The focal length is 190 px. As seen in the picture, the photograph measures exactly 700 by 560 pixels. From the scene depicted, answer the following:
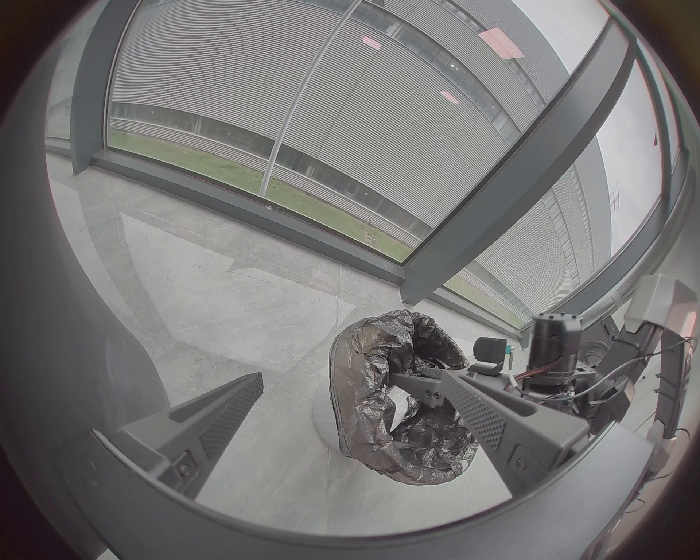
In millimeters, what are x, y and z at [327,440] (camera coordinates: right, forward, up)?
(-45, 302, -315)

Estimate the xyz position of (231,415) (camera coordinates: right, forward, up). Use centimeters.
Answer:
(-5.0, 6.1, -5.7)

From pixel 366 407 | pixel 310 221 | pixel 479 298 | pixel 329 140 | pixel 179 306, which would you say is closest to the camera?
pixel 366 407

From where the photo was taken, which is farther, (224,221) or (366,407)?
(224,221)

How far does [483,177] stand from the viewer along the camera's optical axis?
48.3 cm

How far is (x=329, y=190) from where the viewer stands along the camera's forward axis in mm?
554

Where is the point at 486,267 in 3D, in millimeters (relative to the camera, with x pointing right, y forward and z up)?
(637, 773, 62)

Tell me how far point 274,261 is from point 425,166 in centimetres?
51.9

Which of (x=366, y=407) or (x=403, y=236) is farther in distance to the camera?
(x=403, y=236)

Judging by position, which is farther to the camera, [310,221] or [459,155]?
[310,221]

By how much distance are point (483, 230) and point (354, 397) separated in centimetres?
54.9

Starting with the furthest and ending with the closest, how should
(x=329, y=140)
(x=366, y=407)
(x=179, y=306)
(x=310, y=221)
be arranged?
(x=310, y=221) > (x=329, y=140) > (x=179, y=306) > (x=366, y=407)

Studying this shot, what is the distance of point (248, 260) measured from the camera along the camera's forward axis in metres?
0.468

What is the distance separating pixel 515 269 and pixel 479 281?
208 millimetres

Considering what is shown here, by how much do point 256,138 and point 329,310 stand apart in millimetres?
532

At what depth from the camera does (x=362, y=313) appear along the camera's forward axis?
1.867 feet

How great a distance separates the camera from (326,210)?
0.607m

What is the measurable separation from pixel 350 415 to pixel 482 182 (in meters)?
0.702

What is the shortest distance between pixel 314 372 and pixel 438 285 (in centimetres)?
49.7

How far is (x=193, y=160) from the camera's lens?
43.6cm

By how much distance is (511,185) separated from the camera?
0.402 meters

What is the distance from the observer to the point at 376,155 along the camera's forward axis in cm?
46.7

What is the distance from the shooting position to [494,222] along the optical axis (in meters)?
0.440
